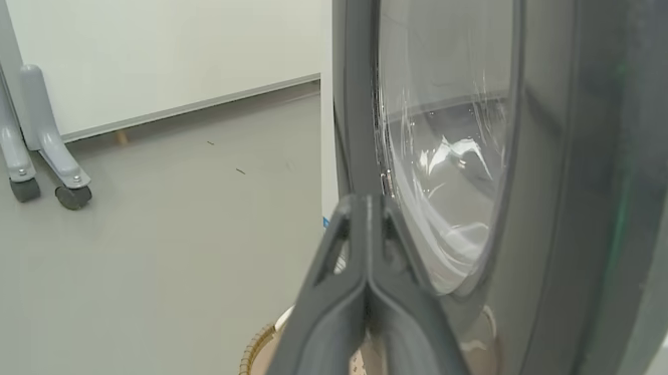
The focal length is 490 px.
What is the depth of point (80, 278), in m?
0.899
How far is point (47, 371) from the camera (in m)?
0.706
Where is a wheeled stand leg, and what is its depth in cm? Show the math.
Pixel: (74, 192)
Endpoints: (21, 72), (82, 207)
Size in the image = √((82 - 21)² + (207 - 72)²) = 148 px
Real size ≈ 29.6 cm
Depth = focal length × real size / size in the image = 490 × 29.6 / 148 = 98.0 cm
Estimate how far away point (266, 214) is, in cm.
110.2
